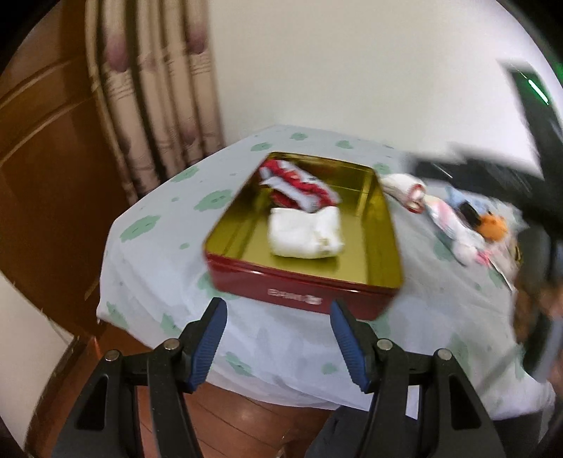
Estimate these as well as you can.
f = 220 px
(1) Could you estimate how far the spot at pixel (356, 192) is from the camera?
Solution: Roughly 33.9 cm from the viewpoint.
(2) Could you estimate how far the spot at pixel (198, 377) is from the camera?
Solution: Roughly 6.5 cm from the viewpoint.
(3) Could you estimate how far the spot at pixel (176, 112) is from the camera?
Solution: Roughly 58.3 cm from the viewpoint.
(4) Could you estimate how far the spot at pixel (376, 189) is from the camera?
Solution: Roughly 27.5 cm from the viewpoint.
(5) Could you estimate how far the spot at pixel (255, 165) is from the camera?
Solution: Roughly 40.9 cm from the viewpoint.
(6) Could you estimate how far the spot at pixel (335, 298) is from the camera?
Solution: Roughly 16.9 cm from the viewpoint.
